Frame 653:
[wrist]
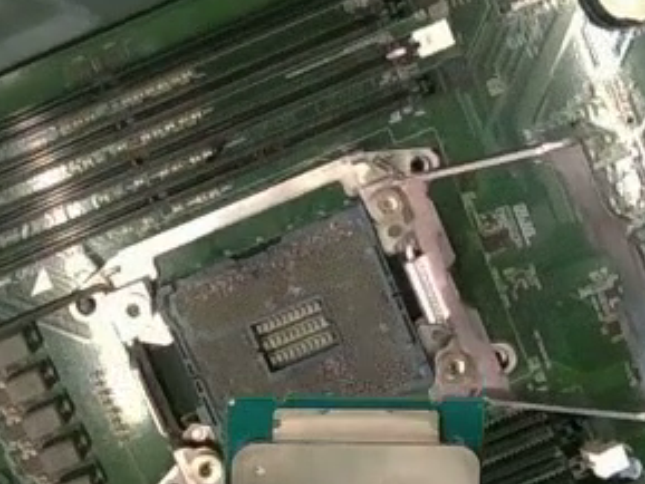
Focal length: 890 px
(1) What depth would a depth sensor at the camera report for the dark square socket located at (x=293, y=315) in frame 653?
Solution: 0.233 m.
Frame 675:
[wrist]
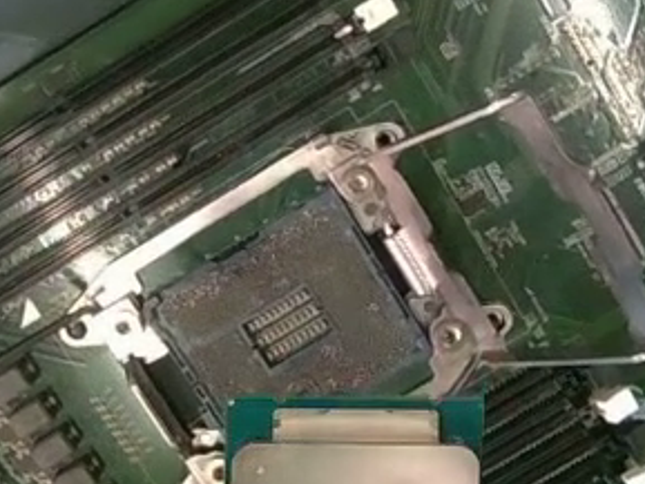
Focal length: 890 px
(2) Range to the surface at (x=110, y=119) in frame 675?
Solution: 0.222 m.
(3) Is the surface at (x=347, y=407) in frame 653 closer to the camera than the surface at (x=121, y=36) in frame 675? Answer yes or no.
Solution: Yes.
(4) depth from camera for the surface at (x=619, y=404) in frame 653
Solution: 0.244 m.
